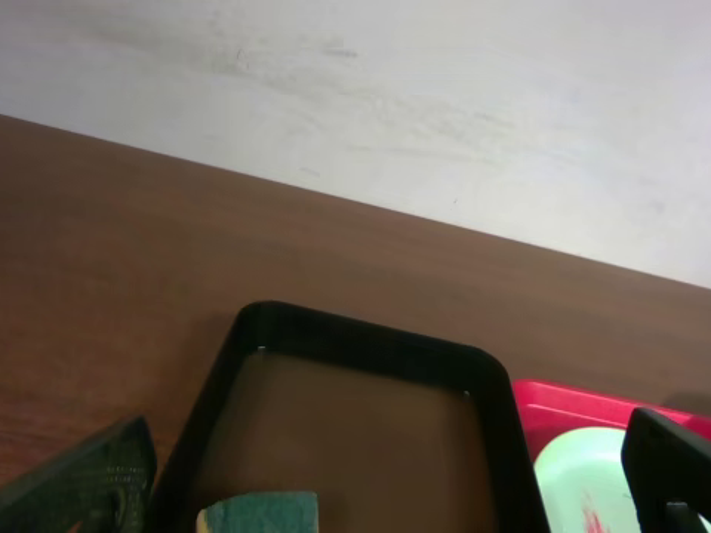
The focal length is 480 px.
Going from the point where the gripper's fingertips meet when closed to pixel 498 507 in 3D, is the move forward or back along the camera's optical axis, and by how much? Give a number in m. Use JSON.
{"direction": "forward", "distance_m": 0.177}

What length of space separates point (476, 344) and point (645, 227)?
378 mm

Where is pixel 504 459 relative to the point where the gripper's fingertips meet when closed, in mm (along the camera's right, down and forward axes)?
(83, 82, 187)

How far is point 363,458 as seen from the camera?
0.29 meters

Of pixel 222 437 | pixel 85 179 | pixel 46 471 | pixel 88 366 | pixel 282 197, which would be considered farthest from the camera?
pixel 282 197

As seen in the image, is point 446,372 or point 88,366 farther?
point 446,372

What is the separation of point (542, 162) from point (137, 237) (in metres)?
0.46

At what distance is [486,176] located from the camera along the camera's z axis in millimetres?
600

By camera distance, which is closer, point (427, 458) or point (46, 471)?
point (46, 471)

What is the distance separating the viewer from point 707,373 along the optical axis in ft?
1.51

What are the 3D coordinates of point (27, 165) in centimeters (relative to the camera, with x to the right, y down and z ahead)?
(-32.2, -10.0, 49.6)

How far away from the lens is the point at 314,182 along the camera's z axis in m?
0.61

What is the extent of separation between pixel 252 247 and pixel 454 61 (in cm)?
30.8

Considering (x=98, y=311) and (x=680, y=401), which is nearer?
(x=98, y=311)

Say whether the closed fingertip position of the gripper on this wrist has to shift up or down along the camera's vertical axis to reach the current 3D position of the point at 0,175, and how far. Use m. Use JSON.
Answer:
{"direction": "up", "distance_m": 0.118}

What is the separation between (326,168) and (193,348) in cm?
33.0

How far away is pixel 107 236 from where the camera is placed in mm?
424

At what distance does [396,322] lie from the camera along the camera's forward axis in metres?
0.41

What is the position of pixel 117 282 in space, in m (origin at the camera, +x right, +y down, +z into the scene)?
(-0.179, 0.012, 0.377)

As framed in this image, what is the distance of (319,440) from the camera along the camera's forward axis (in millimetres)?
291

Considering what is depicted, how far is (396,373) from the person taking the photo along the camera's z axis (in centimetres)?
34.8

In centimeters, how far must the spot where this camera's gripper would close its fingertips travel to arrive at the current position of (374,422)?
22.7

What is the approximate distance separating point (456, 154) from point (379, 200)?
0.370 feet

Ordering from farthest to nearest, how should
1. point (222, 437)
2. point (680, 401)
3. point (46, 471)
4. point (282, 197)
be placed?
point (282, 197), point (680, 401), point (222, 437), point (46, 471)

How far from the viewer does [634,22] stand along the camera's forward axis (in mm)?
506

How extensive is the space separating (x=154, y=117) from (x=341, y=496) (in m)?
0.49

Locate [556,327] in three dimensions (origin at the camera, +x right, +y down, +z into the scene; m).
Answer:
(0.201, 0.061, 0.466)
